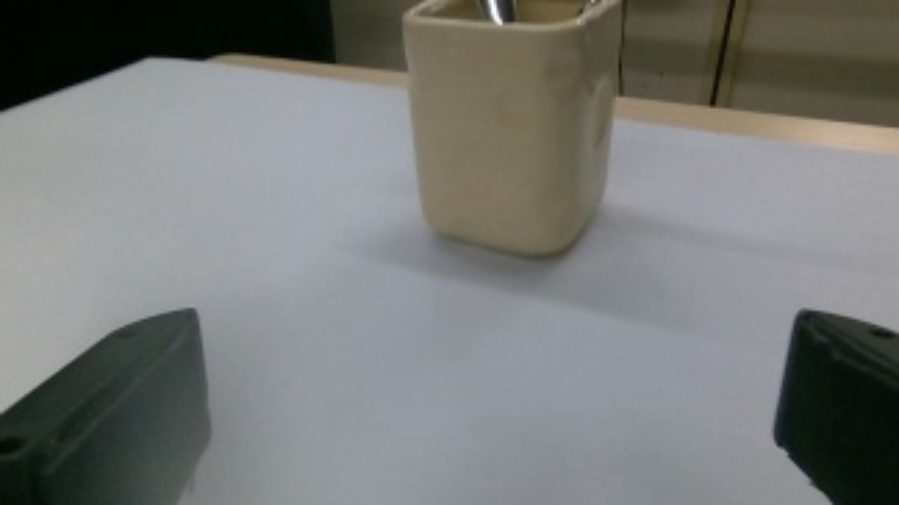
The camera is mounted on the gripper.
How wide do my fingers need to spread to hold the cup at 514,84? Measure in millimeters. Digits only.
94
